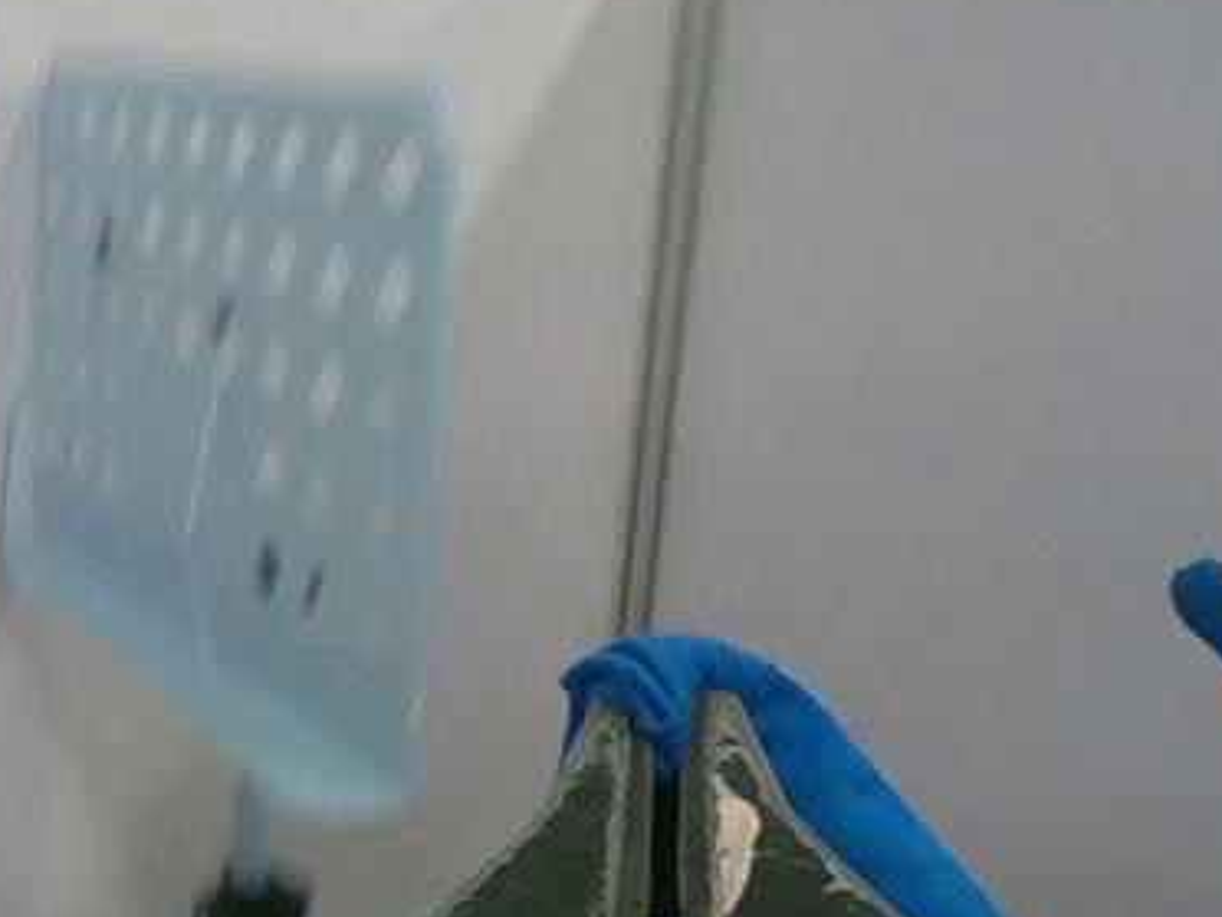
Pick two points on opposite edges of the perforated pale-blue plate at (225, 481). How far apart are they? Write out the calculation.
True size ≈ 27.0 cm
Edge pixels: (204, 724), (257, 69)
Size in pixels = √((257 - 204)² + (724 - 69)²) = 657 px
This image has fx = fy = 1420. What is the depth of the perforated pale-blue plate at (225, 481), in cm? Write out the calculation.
Depth = focal length · true size / size in pixels = 1420 · 27.0 / 657 = 58.4 cm
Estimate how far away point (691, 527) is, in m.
1.19
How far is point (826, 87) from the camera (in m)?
1.03
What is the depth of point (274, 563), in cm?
57.7
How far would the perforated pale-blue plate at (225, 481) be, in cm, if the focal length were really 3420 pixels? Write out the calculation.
Depth = focal length · true size / size in pixels = 3420 · 27.0 / 657 = 140.5 cm
